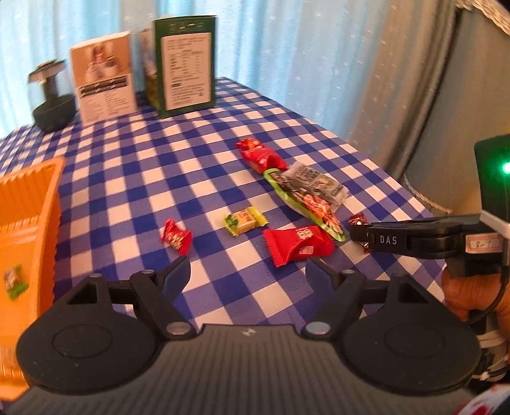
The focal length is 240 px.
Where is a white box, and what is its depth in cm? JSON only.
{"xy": [104, 77], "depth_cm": 37.8}
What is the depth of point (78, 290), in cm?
7.1
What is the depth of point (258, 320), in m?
0.187
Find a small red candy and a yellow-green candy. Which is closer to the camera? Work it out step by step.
Small red candy: at (176, 238), depth ≈ 22.1 cm
Yellow-green candy: at (244, 221), depth ≈ 25.5 cm
Compare the depths: 22.1 < 25.5
Closer to the camera: small red candy
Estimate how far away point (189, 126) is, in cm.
40.8
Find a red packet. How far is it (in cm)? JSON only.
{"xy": [298, 244], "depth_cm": 21.8}
